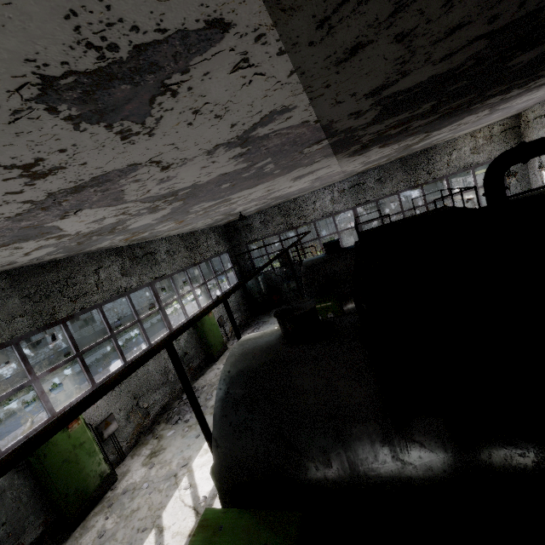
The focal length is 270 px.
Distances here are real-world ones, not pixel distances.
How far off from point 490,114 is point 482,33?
10161 mm

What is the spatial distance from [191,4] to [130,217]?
5681 mm

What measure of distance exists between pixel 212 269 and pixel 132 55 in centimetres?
1581

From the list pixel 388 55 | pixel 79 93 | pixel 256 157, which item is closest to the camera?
pixel 79 93

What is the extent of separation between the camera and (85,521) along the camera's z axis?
7172 millimetres

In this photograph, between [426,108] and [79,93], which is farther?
[426,108]

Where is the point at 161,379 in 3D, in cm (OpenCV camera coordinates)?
(-462, 444, 1133)

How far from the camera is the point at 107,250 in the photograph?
1061cm

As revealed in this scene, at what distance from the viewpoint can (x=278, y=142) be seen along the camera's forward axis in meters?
4.61

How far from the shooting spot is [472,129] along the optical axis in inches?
543

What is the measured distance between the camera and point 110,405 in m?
9.14

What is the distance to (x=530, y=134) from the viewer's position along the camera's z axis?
1373 cm

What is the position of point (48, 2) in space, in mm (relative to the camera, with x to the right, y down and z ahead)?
(-1017, -1231, 1240)

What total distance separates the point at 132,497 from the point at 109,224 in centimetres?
732

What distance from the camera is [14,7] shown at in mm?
1213

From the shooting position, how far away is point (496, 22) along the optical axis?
2998 mm

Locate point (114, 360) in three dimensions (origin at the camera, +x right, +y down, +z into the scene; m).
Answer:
(-12.35, 6.89, 21.30)

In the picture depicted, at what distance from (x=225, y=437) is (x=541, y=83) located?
39.0ft

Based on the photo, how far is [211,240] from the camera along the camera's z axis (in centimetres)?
1792

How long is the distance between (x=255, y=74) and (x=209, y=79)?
43 cm

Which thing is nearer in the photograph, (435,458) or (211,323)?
(435,458)

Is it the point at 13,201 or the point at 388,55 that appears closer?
the point at 388,55

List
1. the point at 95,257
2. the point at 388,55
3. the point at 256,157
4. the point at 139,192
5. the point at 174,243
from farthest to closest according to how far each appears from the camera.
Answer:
the point at 174,243 > the point at 95,257 > the point at 256,157 > the point at 139,192 > the point at 388,55
